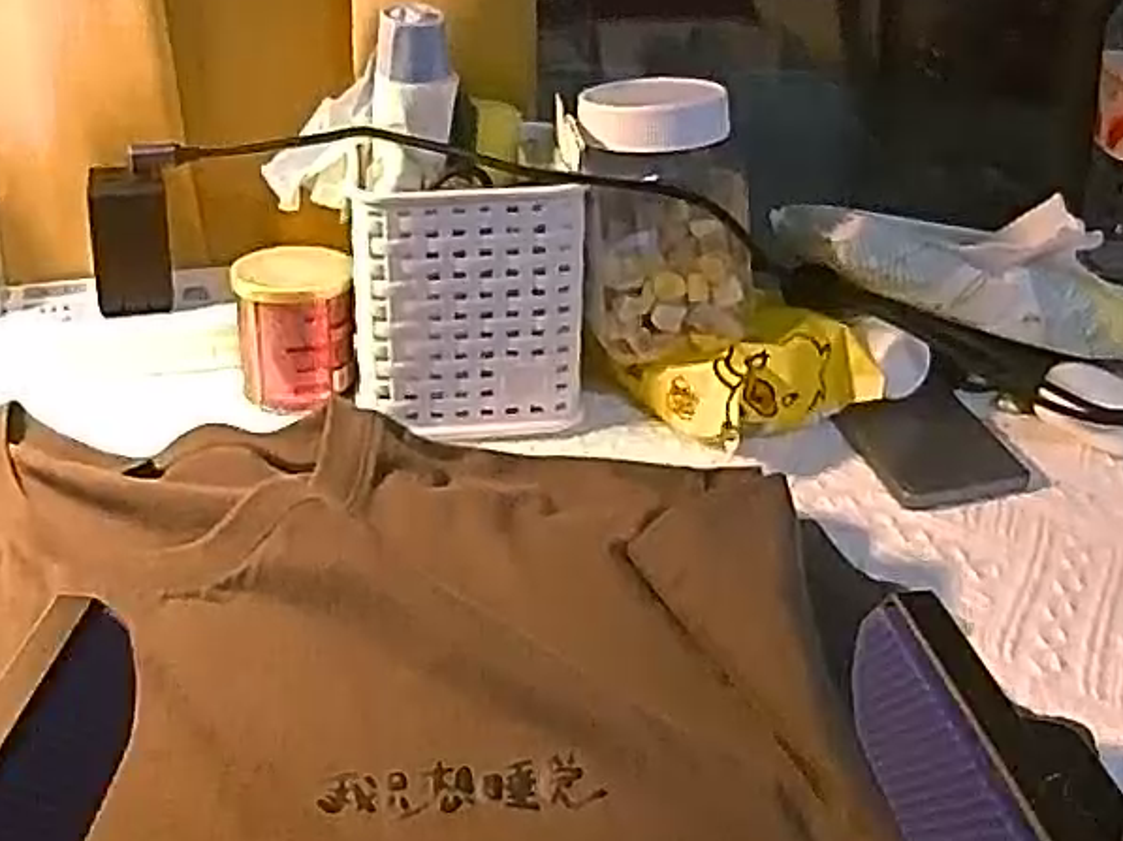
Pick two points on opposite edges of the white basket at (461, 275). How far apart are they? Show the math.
Real span ~ 9.4 cm
Edges: (356, 318), (581, 309)
Span in the image = sqrt((581 - 356)**2 + (318 - 309)**2) = 225 px
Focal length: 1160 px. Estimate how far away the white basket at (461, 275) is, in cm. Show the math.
Distance from the camera = focal length * real span / span in the image = 1160 * 9.4 / 225 = 48.5 cm
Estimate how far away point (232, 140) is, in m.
0.565
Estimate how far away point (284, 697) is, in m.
0.344
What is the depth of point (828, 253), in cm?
49.9
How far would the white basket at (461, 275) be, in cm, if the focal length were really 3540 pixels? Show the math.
Distance from the camera = focal length * real span / span in the image = 3540 * 9.4 / 225 = 147.9 cm
